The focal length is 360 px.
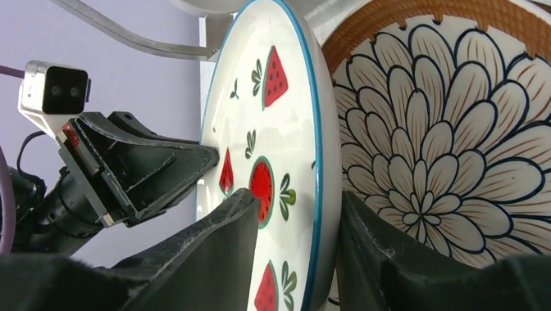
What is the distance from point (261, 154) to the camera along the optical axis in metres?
0.20

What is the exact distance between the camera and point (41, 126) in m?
0.32

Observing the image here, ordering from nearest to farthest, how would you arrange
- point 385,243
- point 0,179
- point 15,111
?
point 385,243, point 0,179, point 15,111

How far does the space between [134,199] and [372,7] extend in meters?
0.23

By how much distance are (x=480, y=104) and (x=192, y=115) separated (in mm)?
685

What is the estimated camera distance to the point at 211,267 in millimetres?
74

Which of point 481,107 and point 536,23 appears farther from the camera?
point 481,107

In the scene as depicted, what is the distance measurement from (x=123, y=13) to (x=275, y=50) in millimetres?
637

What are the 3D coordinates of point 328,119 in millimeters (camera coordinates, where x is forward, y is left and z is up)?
(115, -17, 12)

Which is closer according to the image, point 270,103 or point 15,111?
point 270,103

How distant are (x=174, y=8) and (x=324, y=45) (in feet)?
2.12

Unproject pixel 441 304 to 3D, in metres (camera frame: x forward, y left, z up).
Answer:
(0.045, -0.022, -0.019)

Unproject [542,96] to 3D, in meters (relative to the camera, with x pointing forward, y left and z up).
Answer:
(0.109, -0.087, 0.019)

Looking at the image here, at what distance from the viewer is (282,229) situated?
0.17 metres

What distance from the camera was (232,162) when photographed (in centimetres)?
25.4

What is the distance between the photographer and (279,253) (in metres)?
0.17

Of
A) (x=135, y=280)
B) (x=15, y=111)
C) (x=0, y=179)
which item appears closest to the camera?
(x=135, y=280)

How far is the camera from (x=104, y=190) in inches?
11.57

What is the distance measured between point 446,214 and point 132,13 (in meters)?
0.73

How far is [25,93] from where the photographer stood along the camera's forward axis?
309mm

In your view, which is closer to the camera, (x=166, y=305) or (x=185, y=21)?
(x=166, y=305)

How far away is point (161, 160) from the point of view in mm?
296

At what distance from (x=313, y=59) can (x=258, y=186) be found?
0.10m
